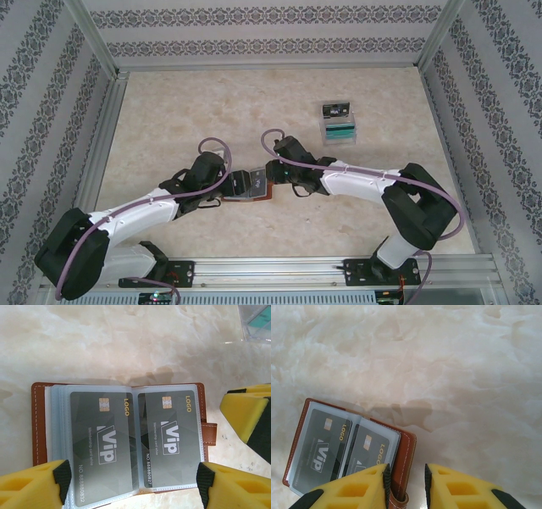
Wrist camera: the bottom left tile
Input: Which way and how far, on each of its three axes, should the hand travel to reach the reddish-brown leather cover at (39,429)? (Unit: inches) Answer in a sentence.
Output: It needs 2.7 inches left, 0.2 inches up and 1.2 inches forward.
